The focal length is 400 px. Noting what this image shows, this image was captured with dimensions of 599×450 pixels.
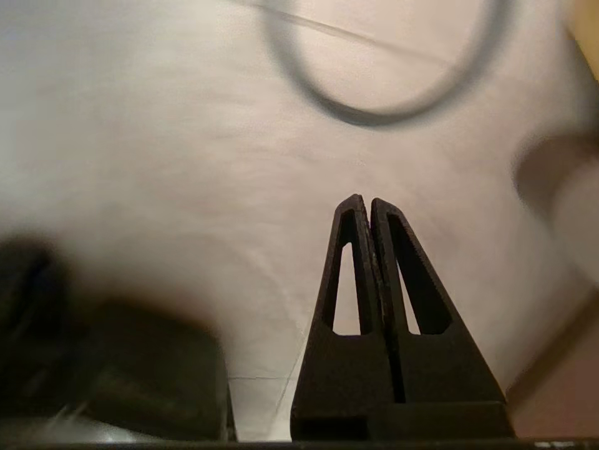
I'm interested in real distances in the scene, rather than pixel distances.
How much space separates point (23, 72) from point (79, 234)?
0.189 metres

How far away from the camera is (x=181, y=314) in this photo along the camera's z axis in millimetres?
613

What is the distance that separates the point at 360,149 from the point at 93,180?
0.308 m

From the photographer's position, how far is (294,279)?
1.963 ft

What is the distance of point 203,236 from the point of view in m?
0.538

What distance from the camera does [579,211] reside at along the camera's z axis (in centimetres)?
38.8

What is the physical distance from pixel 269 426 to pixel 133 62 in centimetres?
73.2

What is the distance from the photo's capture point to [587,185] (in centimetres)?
39.2

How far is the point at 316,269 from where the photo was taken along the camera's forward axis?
591 millimetres

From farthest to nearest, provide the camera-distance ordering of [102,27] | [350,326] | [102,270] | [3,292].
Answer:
[350,326]
[102,270]
[3,292]
[102,27]

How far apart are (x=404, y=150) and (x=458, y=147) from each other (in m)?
0.074

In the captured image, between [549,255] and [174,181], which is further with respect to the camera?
[549,255]

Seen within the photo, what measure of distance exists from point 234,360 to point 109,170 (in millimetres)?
381

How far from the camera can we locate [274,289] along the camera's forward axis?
60.8 cm

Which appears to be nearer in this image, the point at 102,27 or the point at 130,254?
the point at 102,27

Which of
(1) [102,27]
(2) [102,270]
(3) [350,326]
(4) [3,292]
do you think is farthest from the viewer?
(3) [350,326]

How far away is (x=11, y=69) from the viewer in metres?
0.394

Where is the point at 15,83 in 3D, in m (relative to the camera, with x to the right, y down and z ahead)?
(-0.265, -0.133, 0.401)

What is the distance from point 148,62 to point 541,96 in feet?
1.506

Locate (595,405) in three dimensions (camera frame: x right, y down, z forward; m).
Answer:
(0.580, 0.355, 0.727)

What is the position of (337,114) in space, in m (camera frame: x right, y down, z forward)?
(0.044, -0.127, 0.460)

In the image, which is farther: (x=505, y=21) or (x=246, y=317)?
(x=246, y=317)

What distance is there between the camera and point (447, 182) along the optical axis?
0.536m
